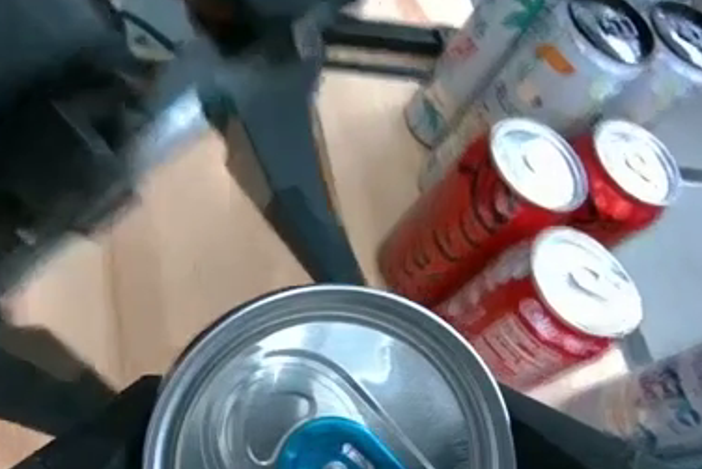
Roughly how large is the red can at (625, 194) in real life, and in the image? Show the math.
Physical span ≈ 6.6 cm
Edge pixels: (623, 240), (629, 123)
Span in pixels = √((629 - 623)² + (240 - 123)²) = 117 px
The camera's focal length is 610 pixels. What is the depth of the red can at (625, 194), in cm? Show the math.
Distance from the camera = focal length × physical span / span in pixels = 610 × 6.6 / 117 = 34.4 cm
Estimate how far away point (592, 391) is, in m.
0.38
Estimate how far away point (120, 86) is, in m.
0.14
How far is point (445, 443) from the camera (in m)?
0.09
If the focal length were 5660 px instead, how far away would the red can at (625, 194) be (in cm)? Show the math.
Distance from the camera = focal length × physical span / span in pixels = 5660 × 6.6 / 117 = 319.3 cm
